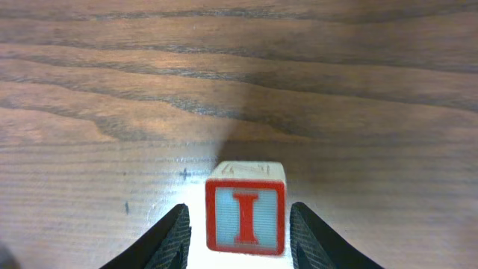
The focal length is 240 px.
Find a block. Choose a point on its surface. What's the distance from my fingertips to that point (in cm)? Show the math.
Where the fingertips would meet: at (236, 222), depth ≈ 9.5 cm
Block: at (246, 187), depth ≈ 8.7 cm
Forward = object depth - fingertip depth = 8.7 - 9.5 = -0.8 cm
Right of the fingertips ≈ 0.4 cm
Down from the fingertips ≈ -1.5 cm
Straight-line distance = √(forward² + right² + down²) = √((-0.8)² + 0.4² + (-1.5)²) = 1.7 cm
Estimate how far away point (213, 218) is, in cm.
8.9
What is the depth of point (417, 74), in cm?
10.5
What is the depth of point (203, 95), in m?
0.12
